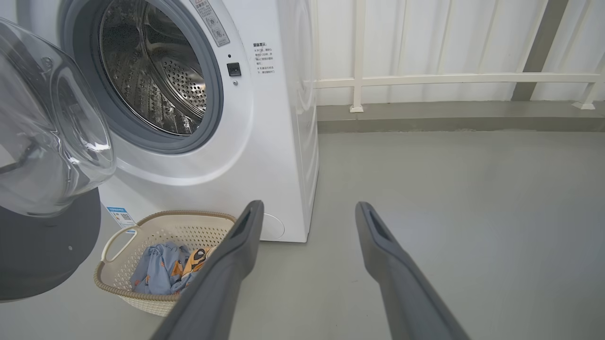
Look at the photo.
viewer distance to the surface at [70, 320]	509 mm
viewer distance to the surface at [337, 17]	1082 mm
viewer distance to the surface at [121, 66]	532 mm
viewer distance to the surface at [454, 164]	899 mm
